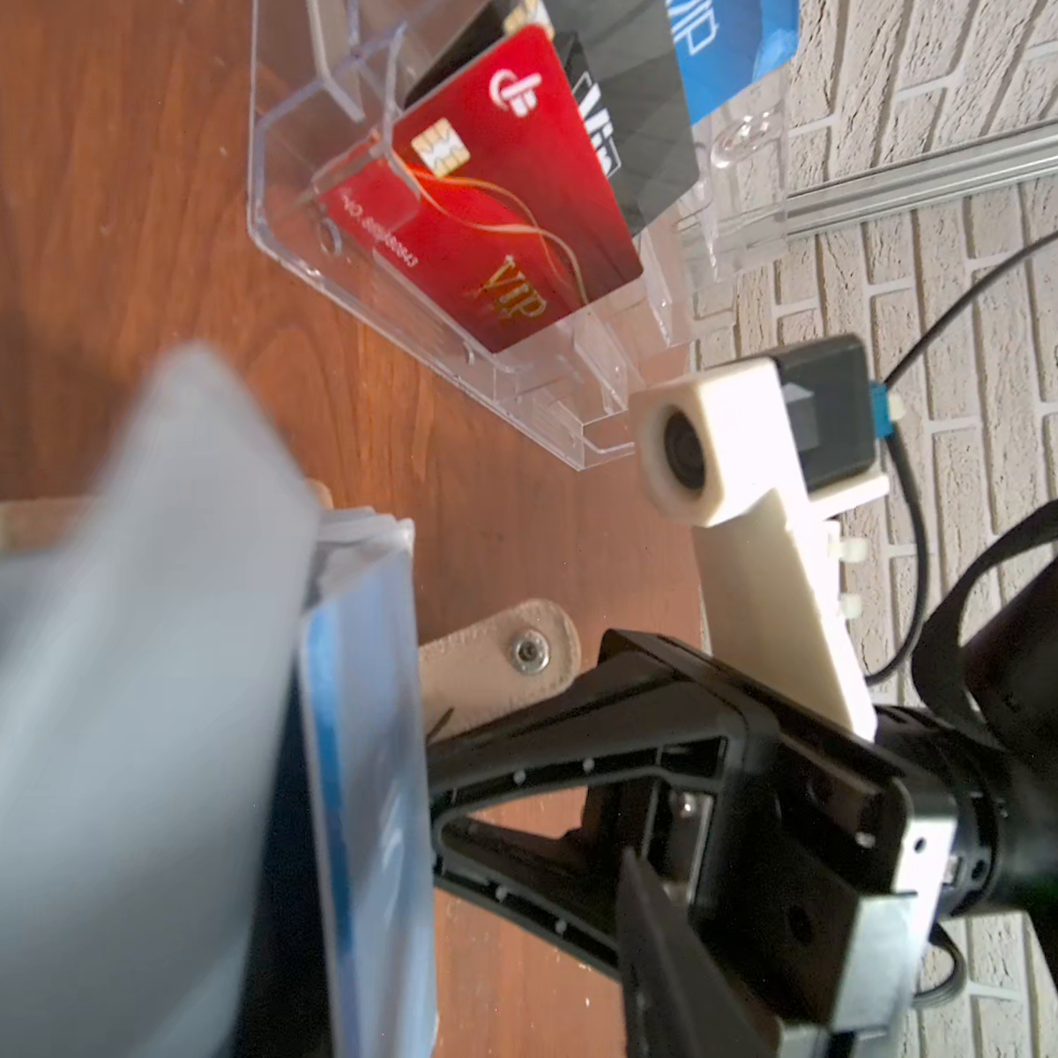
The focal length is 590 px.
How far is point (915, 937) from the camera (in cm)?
11.9
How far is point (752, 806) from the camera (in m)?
0.14
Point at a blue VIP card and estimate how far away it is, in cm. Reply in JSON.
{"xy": [738, 38], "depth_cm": 15.7}
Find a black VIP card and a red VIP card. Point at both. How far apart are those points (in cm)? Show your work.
Black VIP card: pixel (614, 41), depth ≈ 13.1 cm
Red VIP card: pixel (486, 211), depth ≈ 14.0 cm
Difference in the image plane ≈ 4.2 cm
Depth difference = 14.0 − 13.1 = 0.9 cm
Distance = √(difference in the image plane² + depth difference²) = √(4.2² + 0.9²) = 4.3 cm
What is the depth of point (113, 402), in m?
0.09
